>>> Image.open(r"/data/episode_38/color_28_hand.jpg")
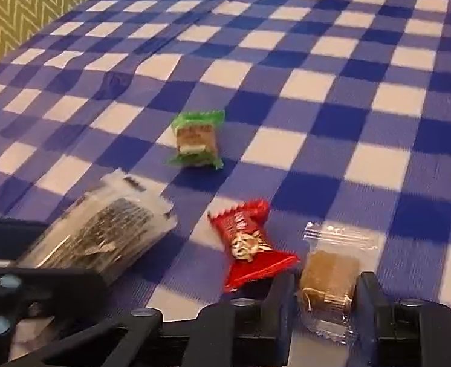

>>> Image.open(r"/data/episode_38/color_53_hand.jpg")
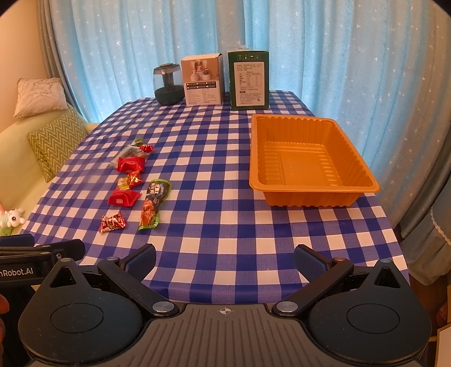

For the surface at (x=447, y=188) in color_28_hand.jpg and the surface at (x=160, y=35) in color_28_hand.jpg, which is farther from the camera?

surface at (x=160, y=35) in color_28_hand.jpg

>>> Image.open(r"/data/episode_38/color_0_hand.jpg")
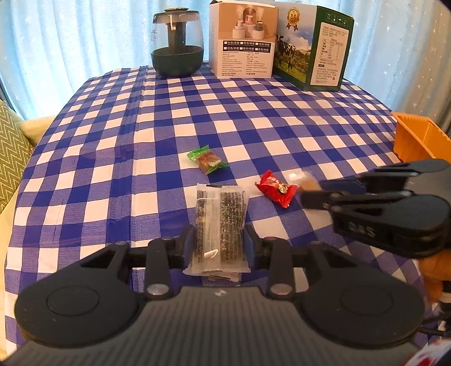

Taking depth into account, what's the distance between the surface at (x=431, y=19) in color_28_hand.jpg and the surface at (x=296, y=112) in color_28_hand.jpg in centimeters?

16.4

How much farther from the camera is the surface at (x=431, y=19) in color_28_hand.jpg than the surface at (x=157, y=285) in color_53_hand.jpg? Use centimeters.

6.9

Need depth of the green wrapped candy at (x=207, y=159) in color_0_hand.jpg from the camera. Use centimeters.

23.4

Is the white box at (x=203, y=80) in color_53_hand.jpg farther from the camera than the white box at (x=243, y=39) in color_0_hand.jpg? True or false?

True.

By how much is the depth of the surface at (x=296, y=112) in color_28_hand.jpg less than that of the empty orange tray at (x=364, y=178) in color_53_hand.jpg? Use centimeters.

5.4

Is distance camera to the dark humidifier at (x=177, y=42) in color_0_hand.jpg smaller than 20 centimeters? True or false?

False.

